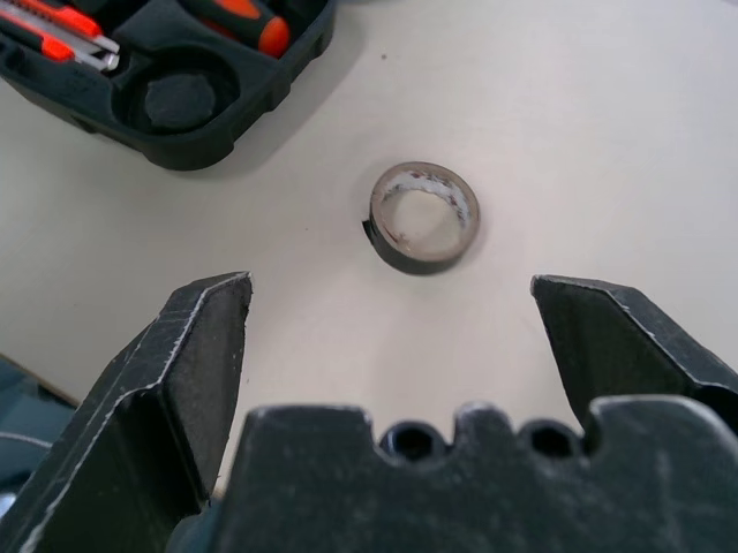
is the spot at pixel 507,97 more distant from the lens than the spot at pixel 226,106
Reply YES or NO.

YES

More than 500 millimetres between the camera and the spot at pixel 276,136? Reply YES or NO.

NO

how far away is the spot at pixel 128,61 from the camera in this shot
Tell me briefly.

About 223 millimetres from the camera.

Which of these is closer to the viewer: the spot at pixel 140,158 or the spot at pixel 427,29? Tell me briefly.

Closer: the spot at pixel 140,158

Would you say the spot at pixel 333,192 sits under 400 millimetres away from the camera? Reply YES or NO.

YES

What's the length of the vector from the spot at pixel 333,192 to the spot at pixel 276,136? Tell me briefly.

Straight line: 45 millimetres.

